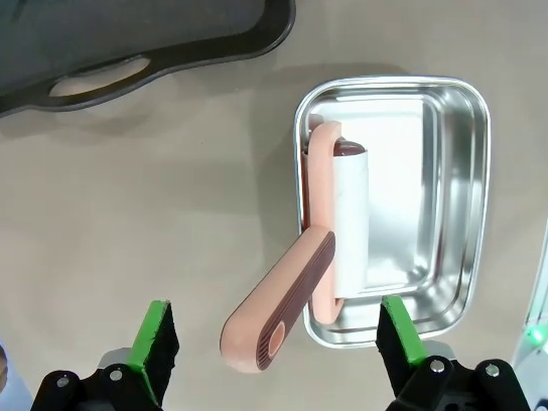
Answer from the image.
<question>I need to know if the spot at (452, 304) is closer than 11 centimeters to the camera. Yes or no?</question>
<answer>No</answer>
<question>If I'm looking through this camera, how far away is the pan near (453, 211)? Tell me briefly.</question>
<answer>25.9 centimeters.</answer>
<question>What's the z-distance of the spot at (423, 307) from the camera? Tell me briefly.</question>
<answer>About 27.2 centimeters from the camera.</answer>
<question>depth from camera for the spot at (419, 349)
Answer in a sentence.</question>
<answer>I'd say 10.8 centimeters.</answer>
